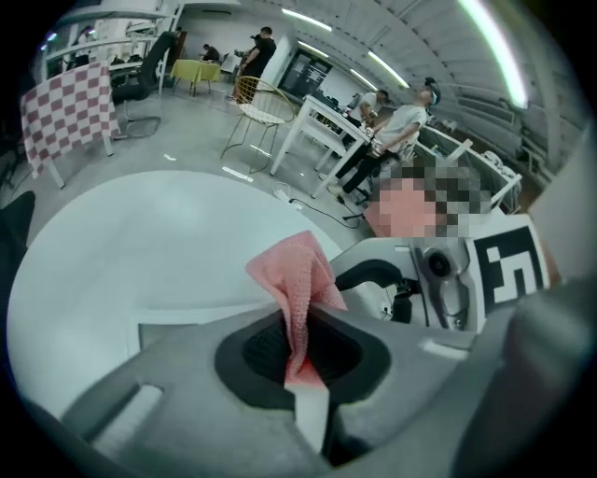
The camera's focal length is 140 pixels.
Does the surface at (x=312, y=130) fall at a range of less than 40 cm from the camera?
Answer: no
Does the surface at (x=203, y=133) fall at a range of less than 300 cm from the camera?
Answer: yes
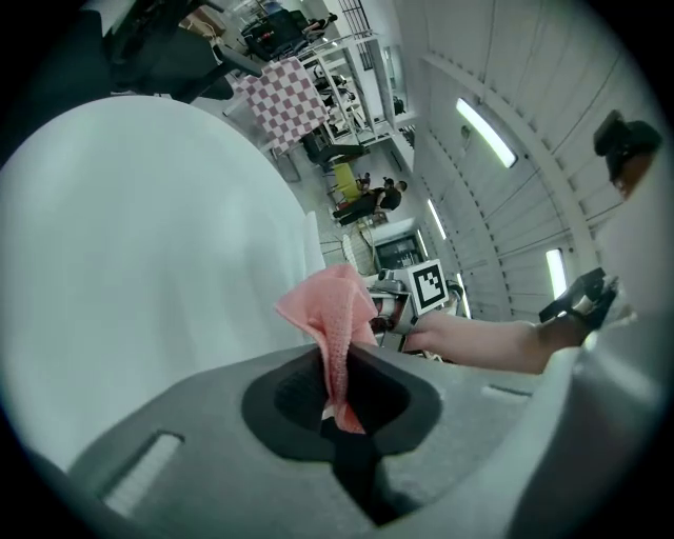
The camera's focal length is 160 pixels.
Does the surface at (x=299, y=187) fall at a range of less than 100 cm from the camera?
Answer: no
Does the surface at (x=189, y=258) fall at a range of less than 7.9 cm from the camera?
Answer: no
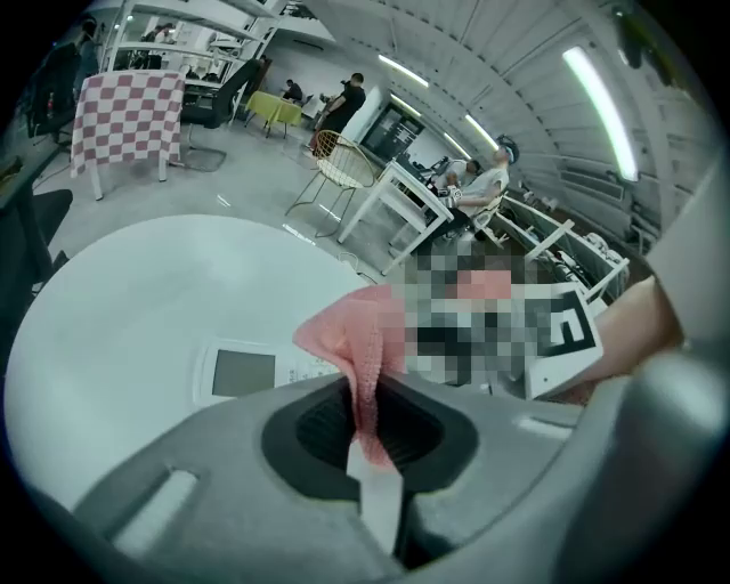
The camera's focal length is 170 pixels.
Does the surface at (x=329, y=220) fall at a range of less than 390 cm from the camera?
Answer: yes
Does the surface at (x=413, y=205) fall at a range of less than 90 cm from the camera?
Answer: no
